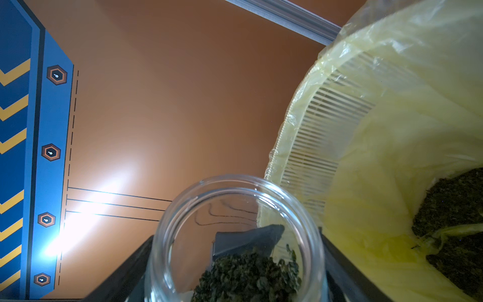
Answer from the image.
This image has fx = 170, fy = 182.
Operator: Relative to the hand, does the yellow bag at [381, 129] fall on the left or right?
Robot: Right.
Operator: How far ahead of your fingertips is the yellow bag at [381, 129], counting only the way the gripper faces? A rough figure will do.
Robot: 15 cm.
